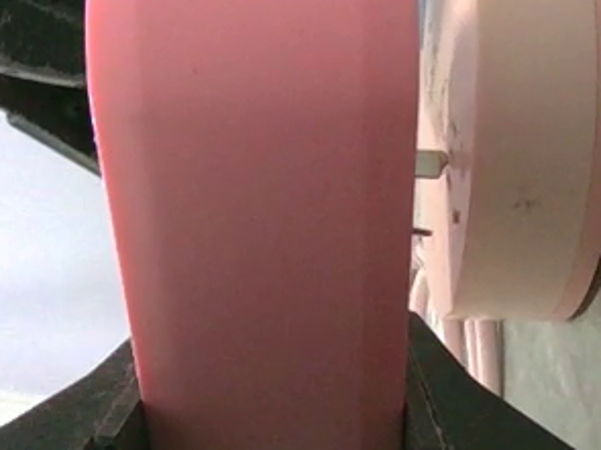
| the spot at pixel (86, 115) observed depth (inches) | 10.0 |
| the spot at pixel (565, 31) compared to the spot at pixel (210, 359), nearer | spot at pixel (210, 359) |
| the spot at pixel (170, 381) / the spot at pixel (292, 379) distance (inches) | 0.5 |
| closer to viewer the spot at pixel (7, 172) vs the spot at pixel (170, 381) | spot at pixel (170, 381) |
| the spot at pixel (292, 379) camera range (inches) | 3.8 |
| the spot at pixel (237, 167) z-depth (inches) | 3.3 |
